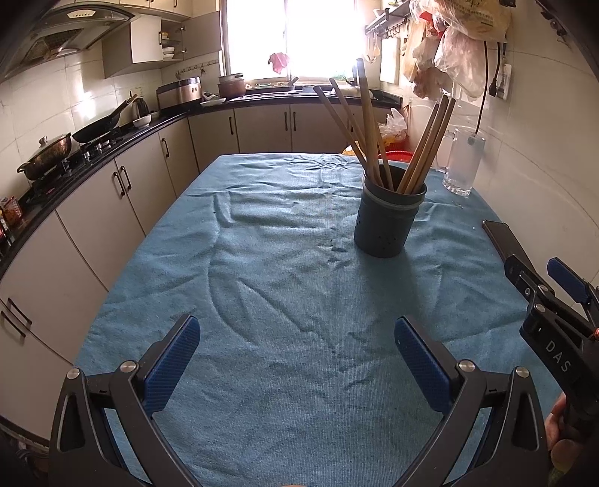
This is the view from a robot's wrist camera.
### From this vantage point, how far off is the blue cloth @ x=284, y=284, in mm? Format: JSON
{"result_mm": 268}

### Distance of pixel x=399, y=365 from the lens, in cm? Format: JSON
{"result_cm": 18.9}

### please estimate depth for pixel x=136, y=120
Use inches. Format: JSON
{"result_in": 40.4}

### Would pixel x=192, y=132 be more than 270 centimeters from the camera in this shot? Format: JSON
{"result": false}

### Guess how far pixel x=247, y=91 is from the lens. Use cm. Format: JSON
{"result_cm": 159.9}

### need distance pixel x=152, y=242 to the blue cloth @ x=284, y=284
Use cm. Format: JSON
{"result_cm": 23.5}

